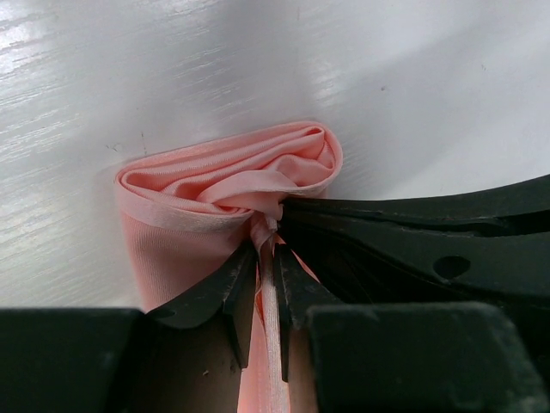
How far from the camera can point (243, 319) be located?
10.4 centimetres

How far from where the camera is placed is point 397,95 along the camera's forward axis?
0.15 metres

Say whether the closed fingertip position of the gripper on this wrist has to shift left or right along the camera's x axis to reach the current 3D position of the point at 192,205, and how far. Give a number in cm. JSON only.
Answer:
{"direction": "left", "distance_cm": 2.3}

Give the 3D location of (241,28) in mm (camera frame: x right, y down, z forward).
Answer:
(-11, -59, 108)

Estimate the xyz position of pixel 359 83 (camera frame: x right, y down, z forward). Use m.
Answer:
(0.034, -0.052, 0.137)

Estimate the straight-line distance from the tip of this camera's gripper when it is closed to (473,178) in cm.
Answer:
14.5

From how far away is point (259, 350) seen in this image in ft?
0.46

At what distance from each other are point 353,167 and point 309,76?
0.164 feet

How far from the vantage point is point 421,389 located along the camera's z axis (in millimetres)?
29

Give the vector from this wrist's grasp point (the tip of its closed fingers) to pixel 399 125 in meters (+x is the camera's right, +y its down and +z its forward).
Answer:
(0.063, -0.057, 0.008)

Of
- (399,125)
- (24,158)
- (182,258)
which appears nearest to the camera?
(24,158)

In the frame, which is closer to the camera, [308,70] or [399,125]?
[308,70]

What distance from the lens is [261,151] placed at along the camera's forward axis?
12.5 centimetres

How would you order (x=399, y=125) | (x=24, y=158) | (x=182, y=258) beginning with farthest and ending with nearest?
(x=399, y=125) > (x=182, y=258) > (x=24, y=158)

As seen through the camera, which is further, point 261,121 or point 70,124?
point 261,121

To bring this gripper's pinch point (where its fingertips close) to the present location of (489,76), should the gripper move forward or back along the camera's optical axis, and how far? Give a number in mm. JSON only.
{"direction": "forward", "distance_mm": 19}

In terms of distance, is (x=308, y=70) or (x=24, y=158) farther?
(x=308, y=70)

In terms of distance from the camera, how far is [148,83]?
4.08 inches

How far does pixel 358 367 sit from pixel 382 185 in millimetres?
149

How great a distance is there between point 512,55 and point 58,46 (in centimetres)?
19.8

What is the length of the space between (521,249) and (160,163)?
10.6cm

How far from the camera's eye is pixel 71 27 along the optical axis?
0.293 feet

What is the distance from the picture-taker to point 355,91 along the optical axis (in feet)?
0.45

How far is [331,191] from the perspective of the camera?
0.520 ft

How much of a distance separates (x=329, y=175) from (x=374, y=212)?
0.097 ft

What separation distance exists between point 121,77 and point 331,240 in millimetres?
82

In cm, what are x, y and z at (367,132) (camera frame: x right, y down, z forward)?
(4.0, -3.6, 15.1)
